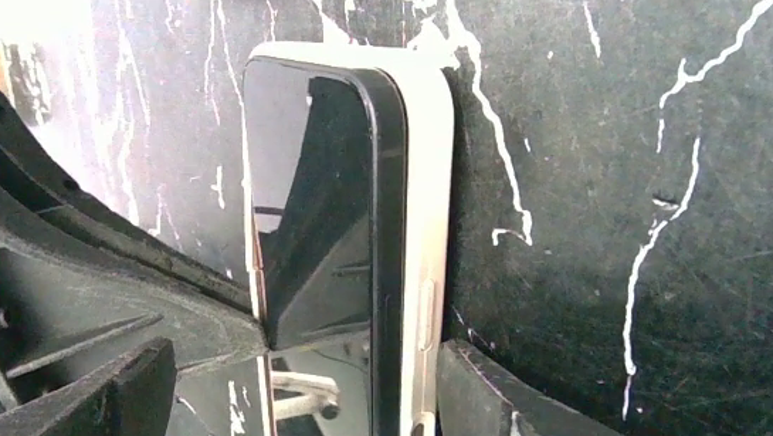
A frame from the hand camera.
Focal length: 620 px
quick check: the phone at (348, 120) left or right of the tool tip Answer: Should be right.
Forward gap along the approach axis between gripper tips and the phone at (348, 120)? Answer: Approx. 25 mm.
